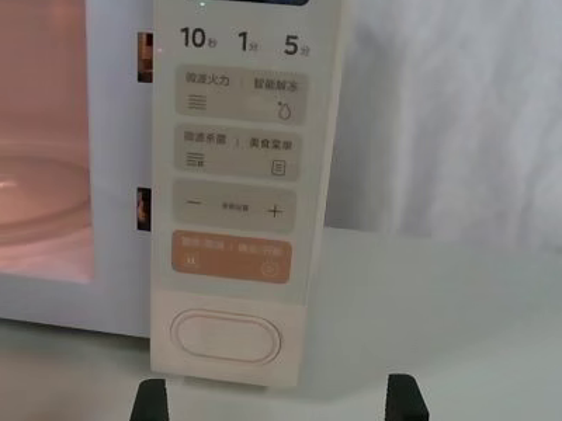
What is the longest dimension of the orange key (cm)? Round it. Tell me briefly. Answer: Approximately 6 centimeters.
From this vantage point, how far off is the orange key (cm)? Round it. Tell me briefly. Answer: 27 centimeters from the camera.
